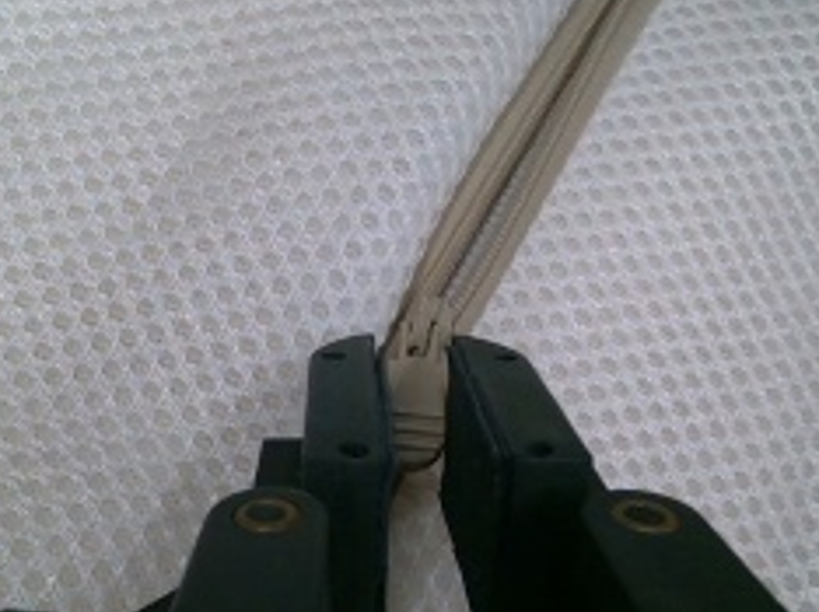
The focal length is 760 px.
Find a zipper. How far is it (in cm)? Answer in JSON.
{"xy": [516, 166], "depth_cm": 13.1}
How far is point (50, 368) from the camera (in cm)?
11.2
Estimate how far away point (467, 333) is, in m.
0.11
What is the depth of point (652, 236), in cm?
13.1
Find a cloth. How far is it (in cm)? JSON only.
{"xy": [19, 211], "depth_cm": 11.5}
